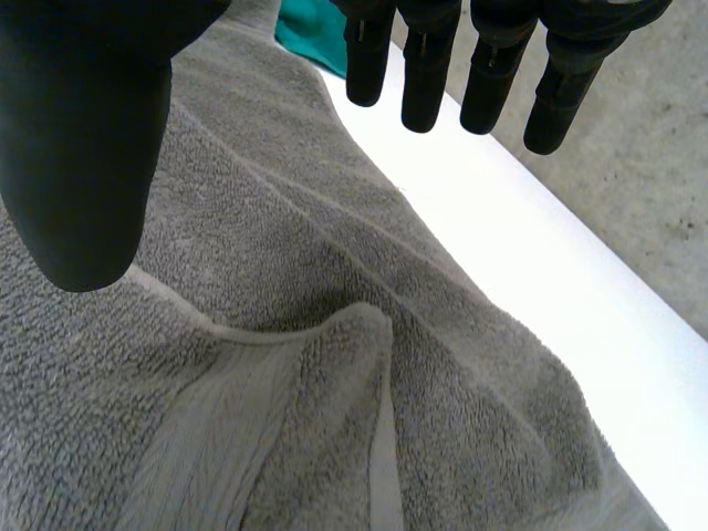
depth separation the point at (687, 453) to the point at (646, 362) (inches) = 2
depth separation the point at (576, 314) to the point at (612, 257) (inches) = 4
depth separation the point at (679, 470) to the point at (670, 318) (inches) = 6
estimated depth of the point at (674, 310) (inches) = 20
the point at (646, 362) / the point at (687, 453) distance (inches) = 3
